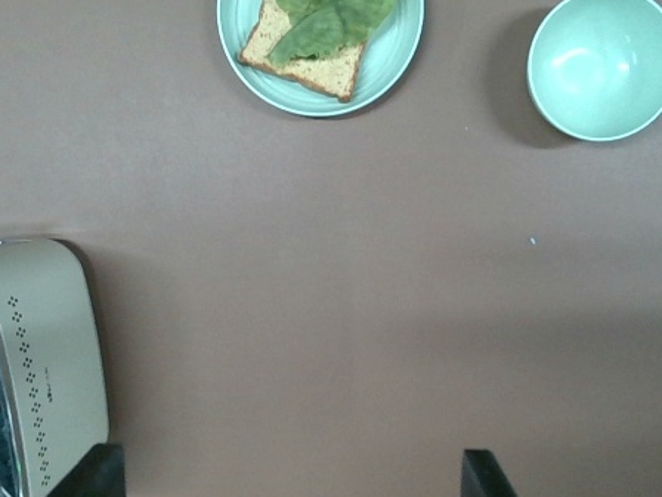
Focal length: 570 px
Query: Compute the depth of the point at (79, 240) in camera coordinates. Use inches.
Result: 24
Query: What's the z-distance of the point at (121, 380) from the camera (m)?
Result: 0.62
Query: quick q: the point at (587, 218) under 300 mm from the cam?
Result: No
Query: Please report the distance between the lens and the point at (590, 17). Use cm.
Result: 54
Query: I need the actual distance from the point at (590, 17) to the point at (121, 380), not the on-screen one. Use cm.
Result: 60
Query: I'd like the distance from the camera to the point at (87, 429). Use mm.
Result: 563
